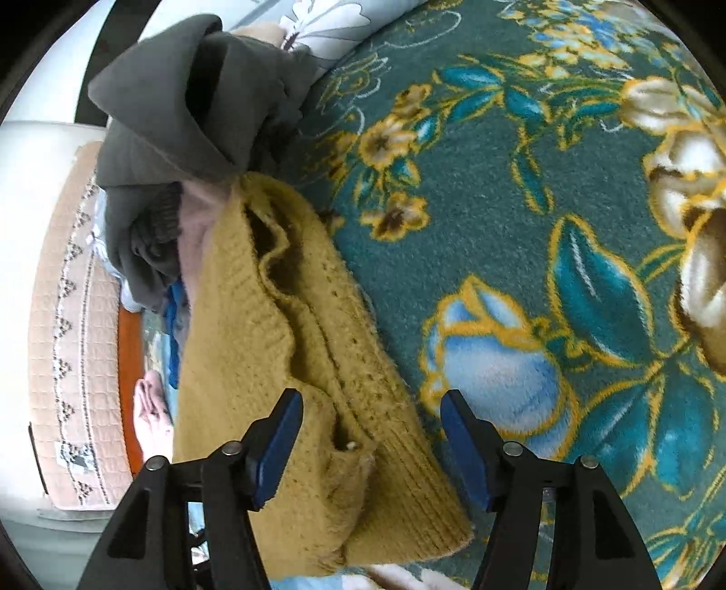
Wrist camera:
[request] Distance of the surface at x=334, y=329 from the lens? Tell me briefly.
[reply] I'd say 14.1 cm.
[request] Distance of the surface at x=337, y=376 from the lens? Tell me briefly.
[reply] I'd say 13.3 cm.
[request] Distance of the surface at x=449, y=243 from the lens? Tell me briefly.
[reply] I'd say 12.6 cm.
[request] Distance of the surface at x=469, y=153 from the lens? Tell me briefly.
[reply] I'd say 11.9 cm.
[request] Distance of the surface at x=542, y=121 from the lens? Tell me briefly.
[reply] I'd say 9.2 cm.
